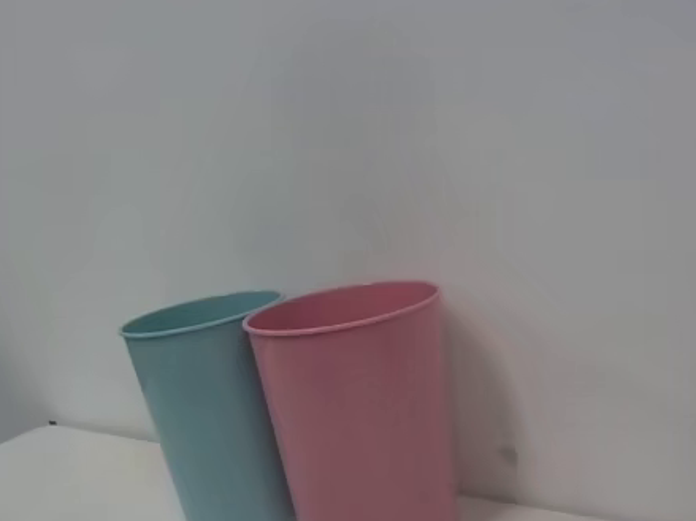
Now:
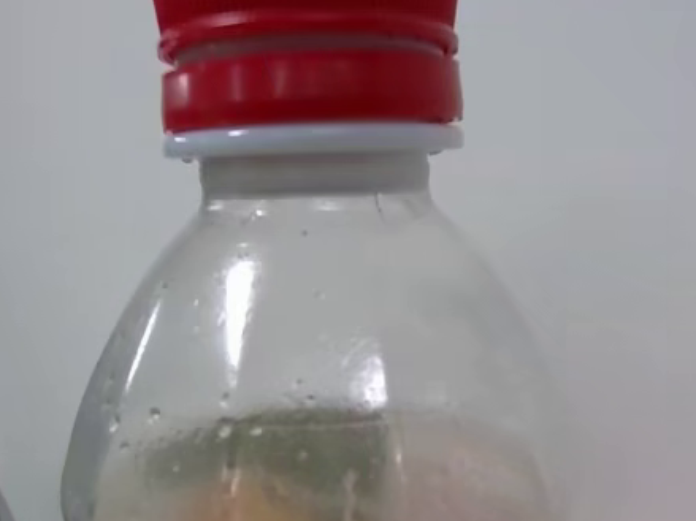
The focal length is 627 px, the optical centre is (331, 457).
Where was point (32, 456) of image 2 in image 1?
out of view
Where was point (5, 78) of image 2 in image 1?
out of view
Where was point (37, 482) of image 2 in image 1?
out of view
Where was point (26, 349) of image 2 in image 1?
out of view
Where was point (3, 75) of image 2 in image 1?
out of view
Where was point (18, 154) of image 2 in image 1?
out of view
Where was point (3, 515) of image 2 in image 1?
out of view
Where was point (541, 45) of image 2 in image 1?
out of view
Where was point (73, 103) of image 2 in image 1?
out of view
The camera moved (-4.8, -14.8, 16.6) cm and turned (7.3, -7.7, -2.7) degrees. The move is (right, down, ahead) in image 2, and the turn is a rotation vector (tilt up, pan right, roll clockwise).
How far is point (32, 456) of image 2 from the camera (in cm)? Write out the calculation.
Match in image 1: out of view, so can't triangulate
Depth ~ 113.2 cm
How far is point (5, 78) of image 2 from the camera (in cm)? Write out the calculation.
Match in image 1: out of view, so can't triangulate
Depth ~ 78.5 cm
